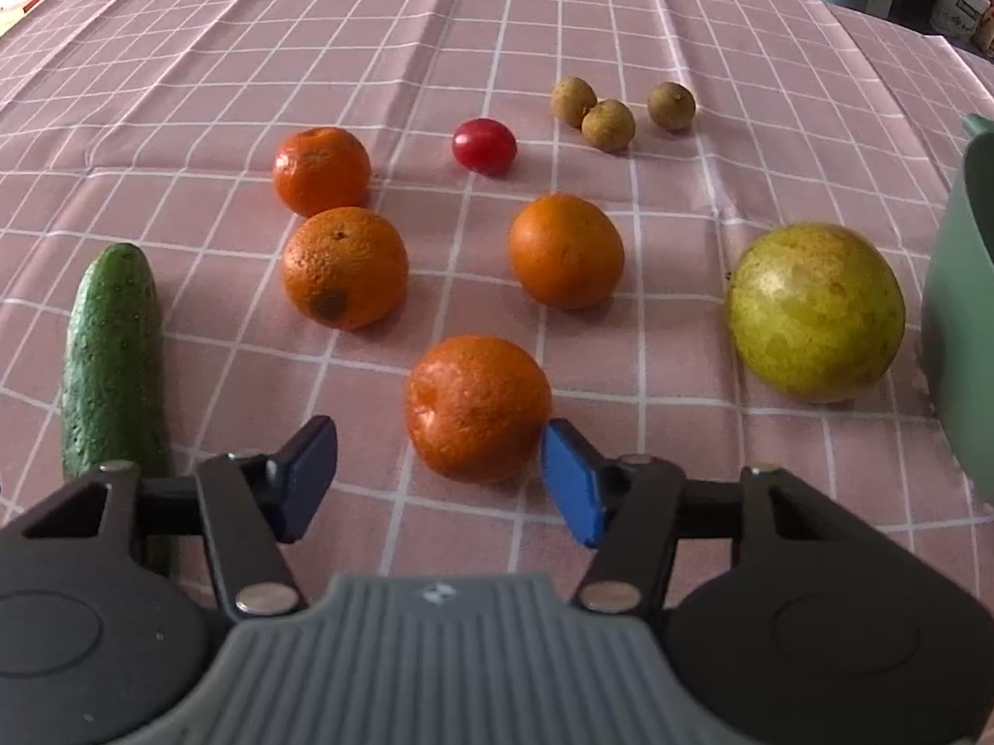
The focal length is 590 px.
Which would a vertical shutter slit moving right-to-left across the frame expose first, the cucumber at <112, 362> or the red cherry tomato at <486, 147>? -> the red cherry tomato
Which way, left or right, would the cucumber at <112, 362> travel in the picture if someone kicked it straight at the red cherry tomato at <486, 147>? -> right
